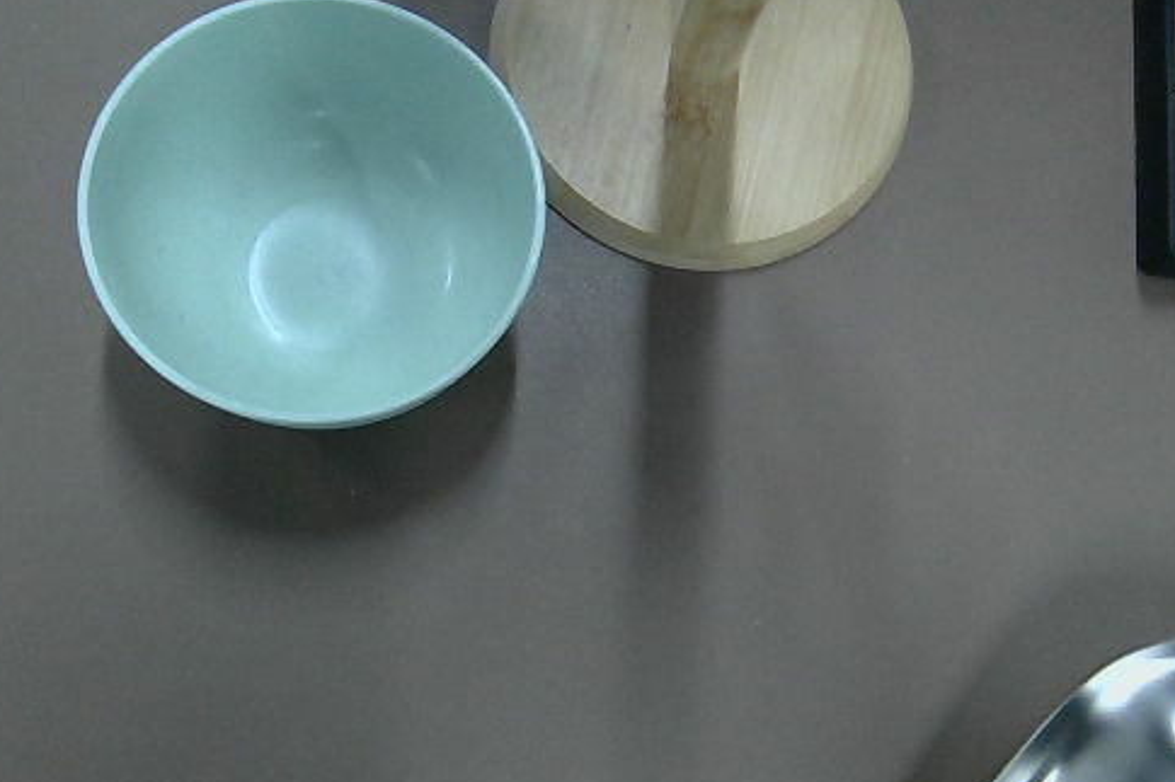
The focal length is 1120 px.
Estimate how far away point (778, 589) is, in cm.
37.1
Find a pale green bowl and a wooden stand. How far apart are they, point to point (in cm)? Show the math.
Pale green bowl: at (308, 202), depth ≈ 37.2 cm
Wooden stand: at (713, 93), depth ≈ 38.8 cm
Difference in the image plane ≈ 14.4 cm
Depth difference = 38.8 - 37.2 = 1.6 cm
Straight-line distance = sqrt(difference in the image plane^2 + depth difference^2) = sqrt(14.4^2 + 1.6^2) = 14.5 cm
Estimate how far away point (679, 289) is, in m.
0.387
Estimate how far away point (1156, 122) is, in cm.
40.2
